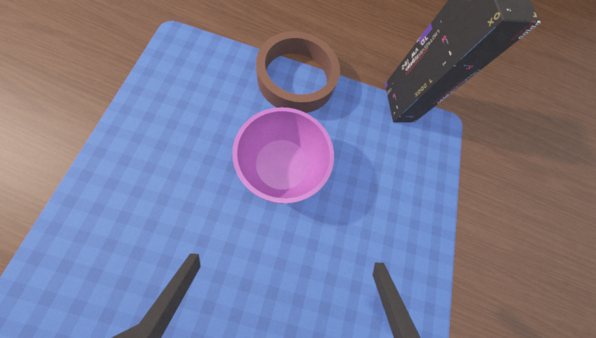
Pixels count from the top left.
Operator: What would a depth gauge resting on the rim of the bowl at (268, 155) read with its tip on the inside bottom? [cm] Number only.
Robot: 3.5
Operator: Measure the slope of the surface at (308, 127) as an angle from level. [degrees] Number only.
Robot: 74
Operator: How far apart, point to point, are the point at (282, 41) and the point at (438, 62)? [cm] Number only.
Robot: 16.6
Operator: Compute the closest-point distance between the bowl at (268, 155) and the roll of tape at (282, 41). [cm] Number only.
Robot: 2.2
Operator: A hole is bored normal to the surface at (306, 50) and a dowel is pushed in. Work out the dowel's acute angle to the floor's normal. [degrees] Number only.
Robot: 90
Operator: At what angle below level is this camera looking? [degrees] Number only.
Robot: 72
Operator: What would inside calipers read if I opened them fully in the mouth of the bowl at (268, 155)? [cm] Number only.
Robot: 8.4
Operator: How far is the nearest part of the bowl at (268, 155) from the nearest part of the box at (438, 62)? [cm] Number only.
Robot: 10.1
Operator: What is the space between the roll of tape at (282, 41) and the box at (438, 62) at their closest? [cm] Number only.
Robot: 6.7
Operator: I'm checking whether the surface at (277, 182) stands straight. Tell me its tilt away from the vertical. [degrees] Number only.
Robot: 90
